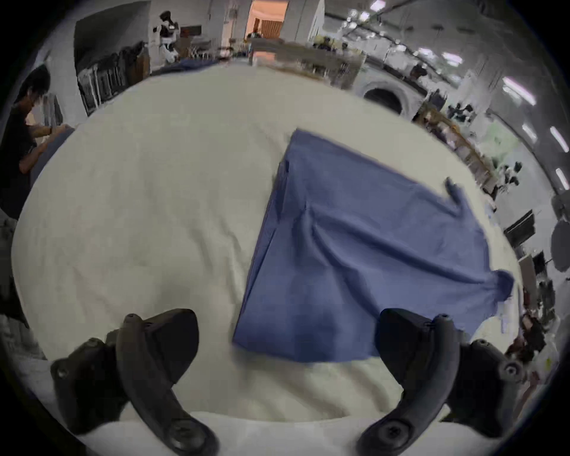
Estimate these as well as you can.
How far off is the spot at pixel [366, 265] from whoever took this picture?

From the viewpoint of this photo, the spot at pixel [366, 265] is 17.9 centimeters away.

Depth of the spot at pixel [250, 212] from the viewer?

The picture puts the spot at pixel [250, 212] at a depth of 17.9 centimeters.

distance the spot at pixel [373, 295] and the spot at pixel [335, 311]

The spot at pixel [373, 295] and the spot at pixel [335, 311] are 5.2 centimeters apart.

